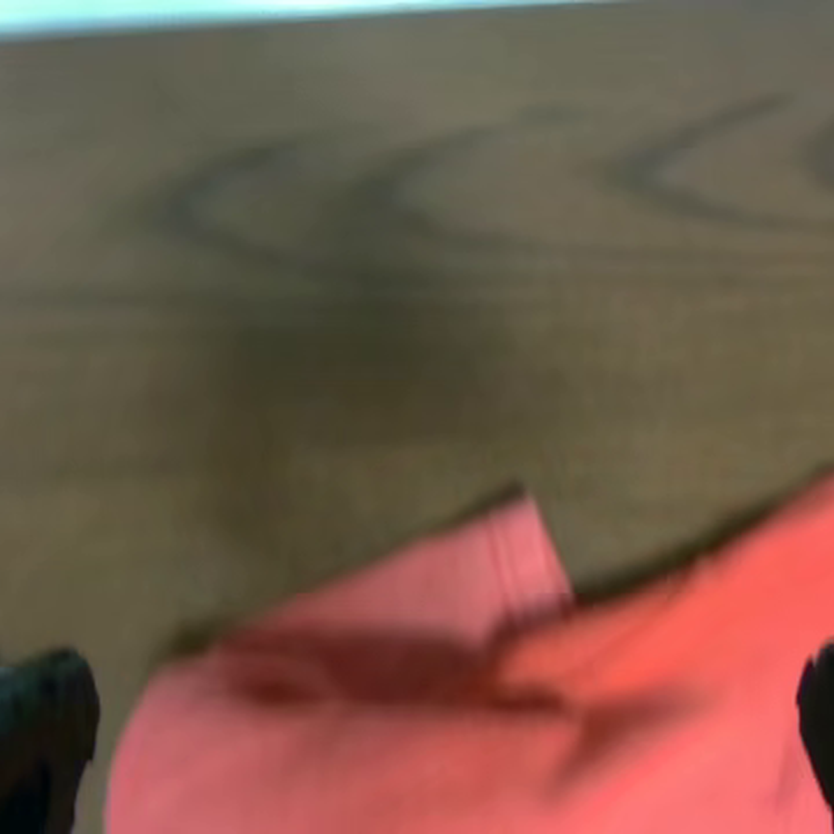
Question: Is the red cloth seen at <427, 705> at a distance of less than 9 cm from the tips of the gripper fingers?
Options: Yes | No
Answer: No

